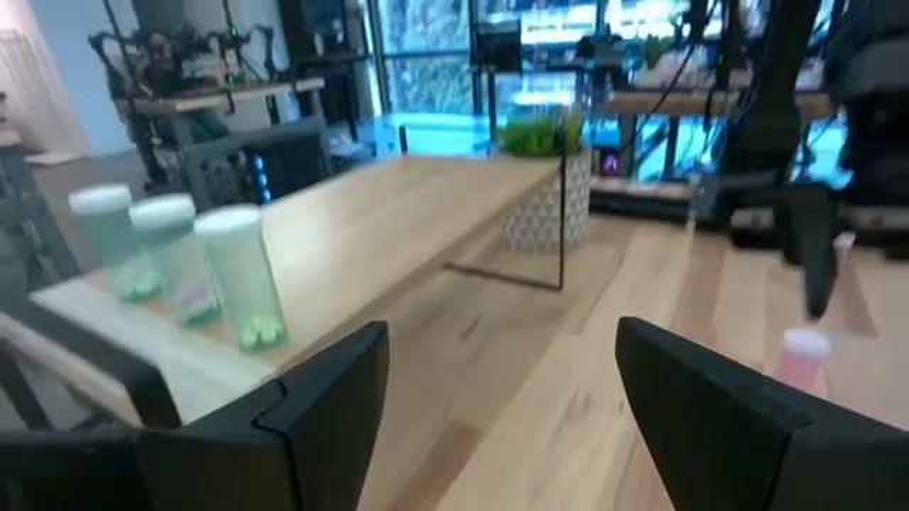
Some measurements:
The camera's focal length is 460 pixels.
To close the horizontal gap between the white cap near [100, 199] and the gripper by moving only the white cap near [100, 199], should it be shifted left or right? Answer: right
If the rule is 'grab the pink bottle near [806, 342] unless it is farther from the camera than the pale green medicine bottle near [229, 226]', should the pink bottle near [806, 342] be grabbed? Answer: no
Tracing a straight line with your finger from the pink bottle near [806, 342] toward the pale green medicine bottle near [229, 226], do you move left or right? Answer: left
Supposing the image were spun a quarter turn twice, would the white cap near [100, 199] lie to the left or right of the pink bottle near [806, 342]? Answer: right
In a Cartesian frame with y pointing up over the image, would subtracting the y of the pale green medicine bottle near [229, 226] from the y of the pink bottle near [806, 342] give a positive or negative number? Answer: negative
